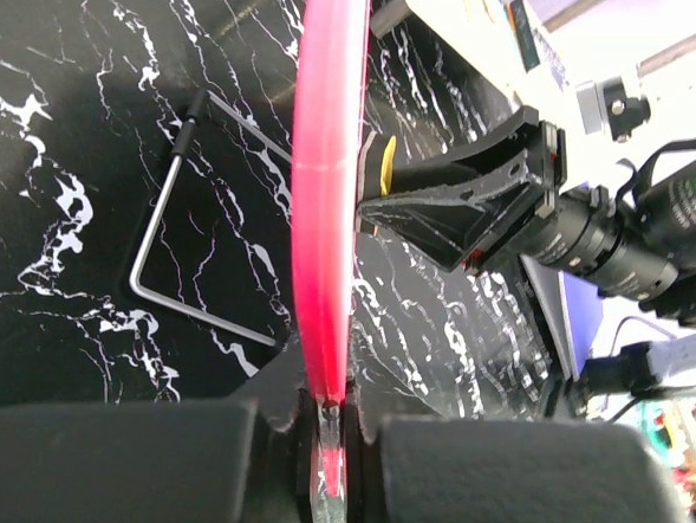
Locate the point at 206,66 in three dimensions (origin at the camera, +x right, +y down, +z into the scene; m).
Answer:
(-0.102, -0.140, 0.330)

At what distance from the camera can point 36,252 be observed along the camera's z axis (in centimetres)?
21.5

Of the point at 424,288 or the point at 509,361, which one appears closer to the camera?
the point at 424,288

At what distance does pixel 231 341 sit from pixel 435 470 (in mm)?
263

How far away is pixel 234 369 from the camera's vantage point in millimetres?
281

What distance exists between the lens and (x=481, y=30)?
61.4cm

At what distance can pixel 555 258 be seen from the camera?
0.307 metres

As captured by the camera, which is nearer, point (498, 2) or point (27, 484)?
point (27, 484)

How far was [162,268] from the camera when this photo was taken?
263mm

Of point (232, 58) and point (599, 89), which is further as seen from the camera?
point (232, 58)

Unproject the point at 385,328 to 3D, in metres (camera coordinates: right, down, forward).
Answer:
(0.033, 0.059, 0.409)

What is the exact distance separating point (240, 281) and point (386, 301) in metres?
0.162

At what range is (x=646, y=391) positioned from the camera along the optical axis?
689 millimetres

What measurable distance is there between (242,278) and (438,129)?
1.330 feet

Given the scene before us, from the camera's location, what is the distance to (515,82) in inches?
26.38

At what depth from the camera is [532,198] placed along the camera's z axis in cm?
26.4

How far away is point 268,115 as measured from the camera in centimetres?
36.8

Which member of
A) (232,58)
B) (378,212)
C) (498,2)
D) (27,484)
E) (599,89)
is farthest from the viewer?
(498,2)

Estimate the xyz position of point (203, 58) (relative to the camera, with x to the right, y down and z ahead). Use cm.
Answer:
(-10.4, -14.6, 33.1)

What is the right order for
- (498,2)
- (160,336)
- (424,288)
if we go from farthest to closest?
(498,2) → (424,288) → (160,336)

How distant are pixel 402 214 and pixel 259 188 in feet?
0.349

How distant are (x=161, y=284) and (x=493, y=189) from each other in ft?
0.653

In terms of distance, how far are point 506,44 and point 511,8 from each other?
0.389ft
